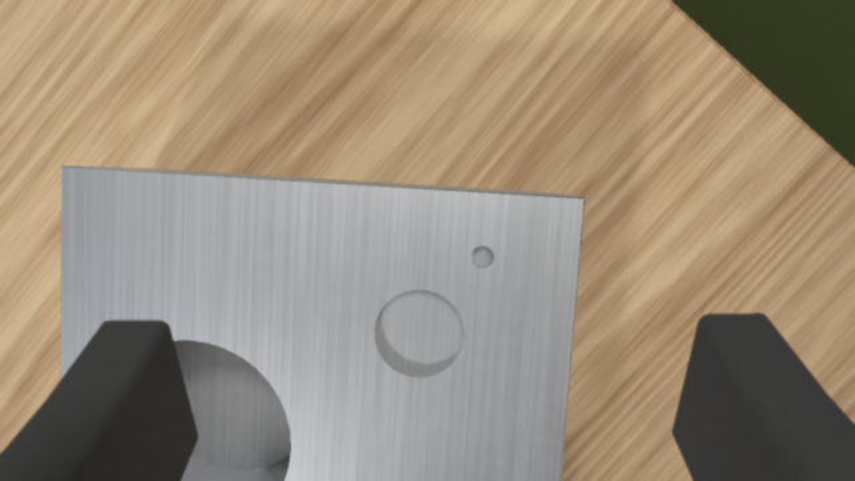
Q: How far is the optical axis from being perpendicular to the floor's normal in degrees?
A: 84°
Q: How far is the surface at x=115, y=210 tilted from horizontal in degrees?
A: 0°
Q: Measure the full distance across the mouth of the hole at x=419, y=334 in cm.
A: 2cm
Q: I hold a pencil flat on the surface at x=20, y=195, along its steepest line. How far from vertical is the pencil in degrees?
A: 90°
